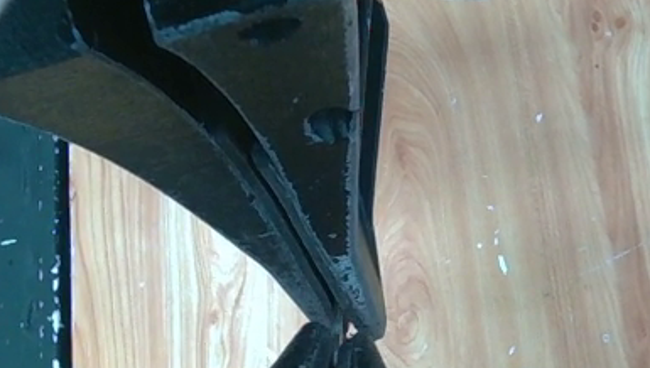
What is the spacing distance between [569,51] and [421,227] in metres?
0.107

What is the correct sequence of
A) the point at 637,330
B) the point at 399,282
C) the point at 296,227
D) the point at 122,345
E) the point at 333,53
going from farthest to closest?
the point at 122,345
the point at 399,282
the point at 637,330
the point at 296,227
the point at 333,53

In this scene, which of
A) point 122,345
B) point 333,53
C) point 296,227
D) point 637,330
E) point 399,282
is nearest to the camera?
point 333,53

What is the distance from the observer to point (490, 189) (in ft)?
1.080

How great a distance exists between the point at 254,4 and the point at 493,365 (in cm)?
26.2

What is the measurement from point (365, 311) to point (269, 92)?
0.238ft

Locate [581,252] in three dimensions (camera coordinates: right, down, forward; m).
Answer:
(0.113, 0.030, 0.312)

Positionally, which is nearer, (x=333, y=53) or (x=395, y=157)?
(x=333, y=53)

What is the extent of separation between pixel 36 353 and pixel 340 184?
0.939 feet

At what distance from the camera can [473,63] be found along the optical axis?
34.8cm

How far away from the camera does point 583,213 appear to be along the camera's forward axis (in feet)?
1.037

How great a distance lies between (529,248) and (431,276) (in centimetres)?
4.5

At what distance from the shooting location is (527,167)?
32.8 cm

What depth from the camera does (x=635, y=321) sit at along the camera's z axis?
29.8cm

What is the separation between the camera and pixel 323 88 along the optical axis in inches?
4.12

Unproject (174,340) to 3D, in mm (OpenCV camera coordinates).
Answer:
(-71, 75, 345)

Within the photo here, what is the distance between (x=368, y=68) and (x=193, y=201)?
0.060 metres

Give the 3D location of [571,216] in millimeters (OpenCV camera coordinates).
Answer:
(110, 15, 317)

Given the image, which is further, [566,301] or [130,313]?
[130,313]

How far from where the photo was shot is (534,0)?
0.349 m

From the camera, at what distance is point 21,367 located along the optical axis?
0.359 metres

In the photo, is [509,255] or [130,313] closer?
[509,255]

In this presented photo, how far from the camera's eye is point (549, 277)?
312 mm
